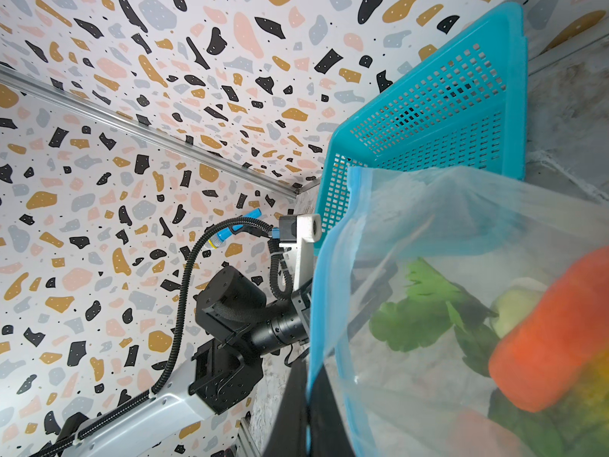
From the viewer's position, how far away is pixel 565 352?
0.171 metres

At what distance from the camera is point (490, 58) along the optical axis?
310mm

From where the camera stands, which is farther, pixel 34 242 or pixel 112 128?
pixel 112 128

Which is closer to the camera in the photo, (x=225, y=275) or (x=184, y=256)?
(x=225, y=275)

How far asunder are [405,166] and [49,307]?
0.906 m

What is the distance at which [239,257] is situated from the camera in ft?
2.868

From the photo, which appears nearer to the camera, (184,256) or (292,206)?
(184,256)

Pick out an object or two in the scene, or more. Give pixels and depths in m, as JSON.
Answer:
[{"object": "zipper", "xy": [319, 297], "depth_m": 0.096}]

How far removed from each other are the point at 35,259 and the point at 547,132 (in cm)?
104.2

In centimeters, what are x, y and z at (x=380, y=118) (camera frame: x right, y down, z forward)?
(13.8, -18.7, 45.9)

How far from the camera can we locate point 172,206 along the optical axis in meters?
0.804

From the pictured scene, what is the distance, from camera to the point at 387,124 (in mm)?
466

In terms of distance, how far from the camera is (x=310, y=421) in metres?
0.068

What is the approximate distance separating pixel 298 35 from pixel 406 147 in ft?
0.858

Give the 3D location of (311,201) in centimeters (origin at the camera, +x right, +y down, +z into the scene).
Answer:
(2.4, -8.0, 79.5)

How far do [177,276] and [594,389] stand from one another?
856 mm

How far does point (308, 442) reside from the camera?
6.3cm

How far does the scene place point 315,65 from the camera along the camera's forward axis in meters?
0.449
